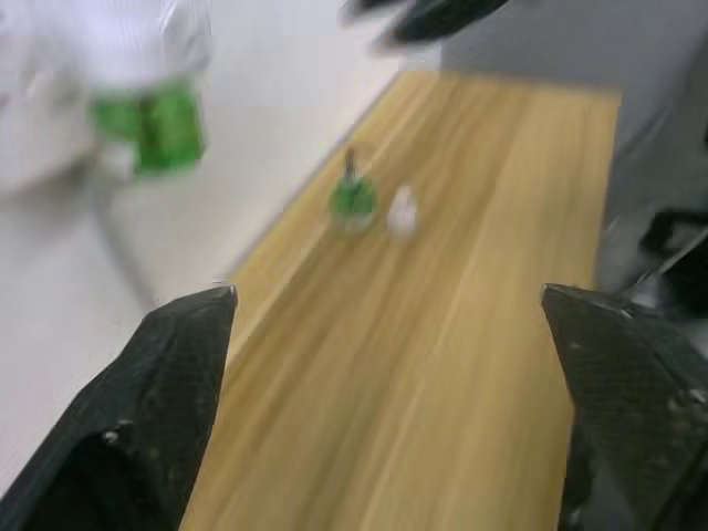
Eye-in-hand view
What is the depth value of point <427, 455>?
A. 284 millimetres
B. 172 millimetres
A
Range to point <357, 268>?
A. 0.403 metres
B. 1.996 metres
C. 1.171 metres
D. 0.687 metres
A
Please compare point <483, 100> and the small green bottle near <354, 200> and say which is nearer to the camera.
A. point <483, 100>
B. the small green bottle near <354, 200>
B
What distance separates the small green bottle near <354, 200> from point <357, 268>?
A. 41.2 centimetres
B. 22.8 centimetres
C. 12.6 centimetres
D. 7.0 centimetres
D
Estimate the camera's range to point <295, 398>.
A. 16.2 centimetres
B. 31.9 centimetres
B
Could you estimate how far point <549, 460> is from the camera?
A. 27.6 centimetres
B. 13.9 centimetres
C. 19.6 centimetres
A
